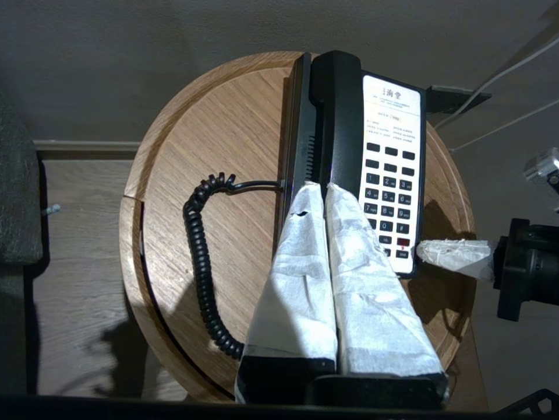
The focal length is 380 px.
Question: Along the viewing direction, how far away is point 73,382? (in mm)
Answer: 827

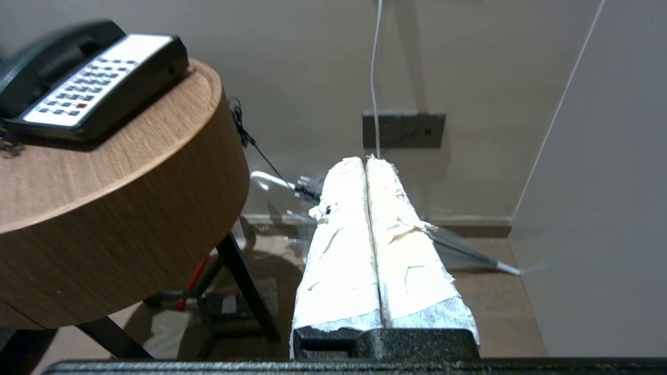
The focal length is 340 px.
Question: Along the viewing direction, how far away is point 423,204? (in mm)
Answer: 900

